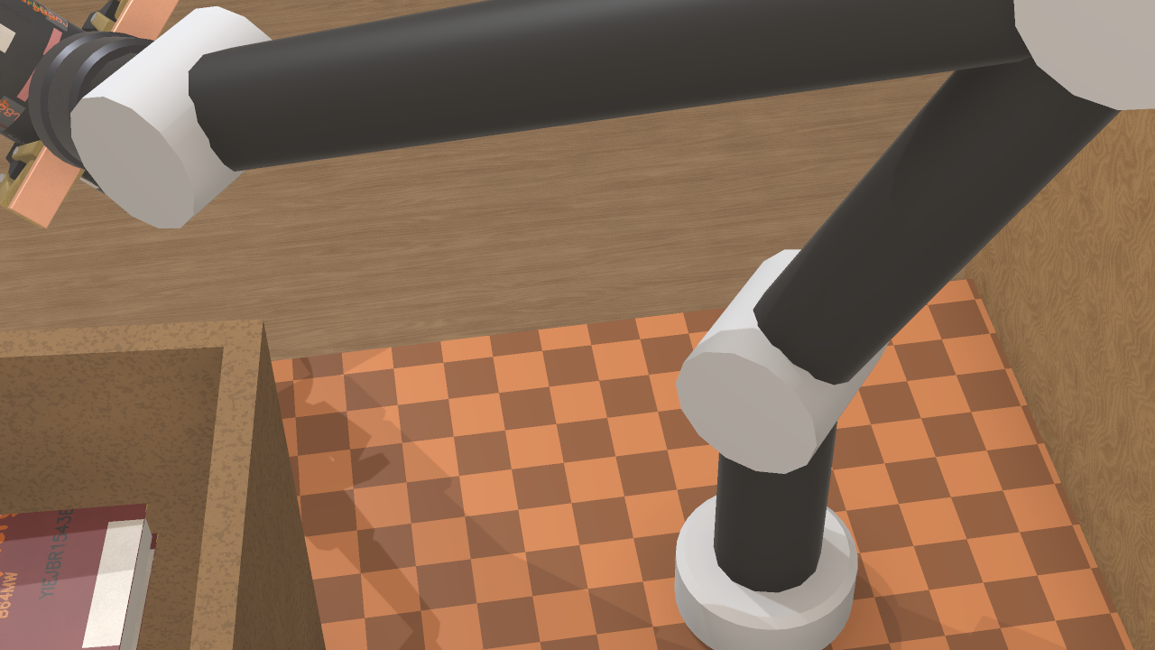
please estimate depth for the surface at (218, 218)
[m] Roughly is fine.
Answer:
2.18 m.
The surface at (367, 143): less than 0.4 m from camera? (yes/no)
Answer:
No.
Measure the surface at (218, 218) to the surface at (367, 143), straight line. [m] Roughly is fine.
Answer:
1.51 m.
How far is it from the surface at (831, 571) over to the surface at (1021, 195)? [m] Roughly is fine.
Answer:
0.27 m.
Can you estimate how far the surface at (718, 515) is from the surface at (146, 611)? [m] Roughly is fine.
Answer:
0.26 m.
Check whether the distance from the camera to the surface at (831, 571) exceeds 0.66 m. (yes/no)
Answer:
Yes.
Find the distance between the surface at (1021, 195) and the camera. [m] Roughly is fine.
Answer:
0.63 m.
